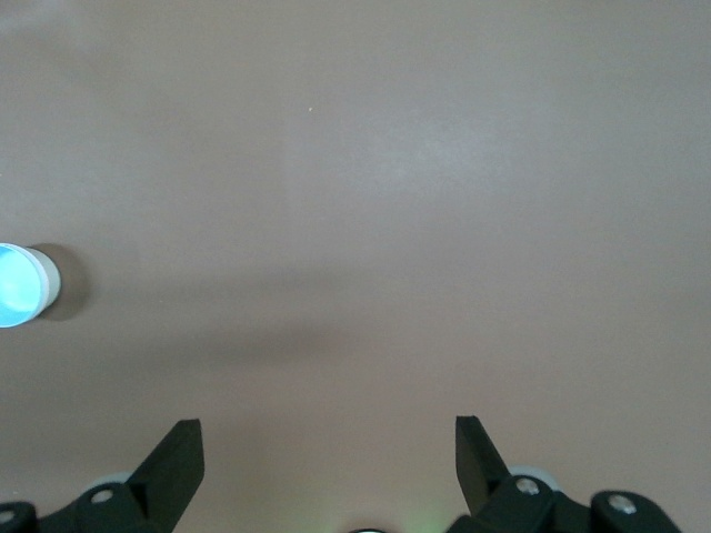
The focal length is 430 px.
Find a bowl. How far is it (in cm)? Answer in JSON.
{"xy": [23, 287], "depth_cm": 63.5}
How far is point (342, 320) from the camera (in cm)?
67.2
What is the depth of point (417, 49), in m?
0.61
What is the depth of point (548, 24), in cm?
60.5
